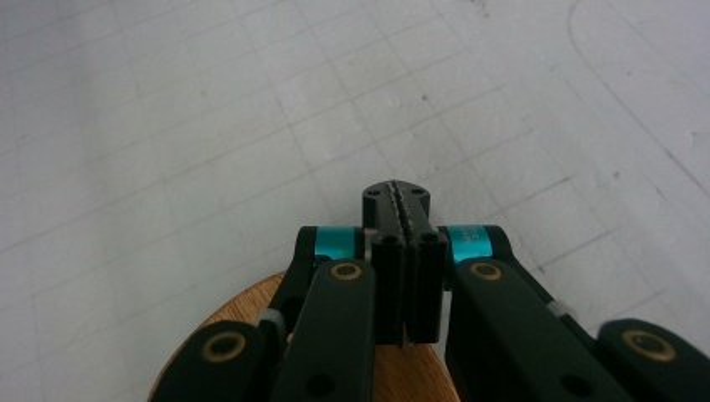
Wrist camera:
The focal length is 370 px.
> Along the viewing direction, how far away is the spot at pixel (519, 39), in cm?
about 13.5 centimeters
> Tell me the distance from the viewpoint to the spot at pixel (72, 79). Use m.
about 0.145 meters
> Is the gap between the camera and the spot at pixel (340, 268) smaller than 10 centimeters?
yes
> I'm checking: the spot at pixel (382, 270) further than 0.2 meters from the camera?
no
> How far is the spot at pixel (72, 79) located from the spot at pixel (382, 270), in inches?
about 6.1 inches
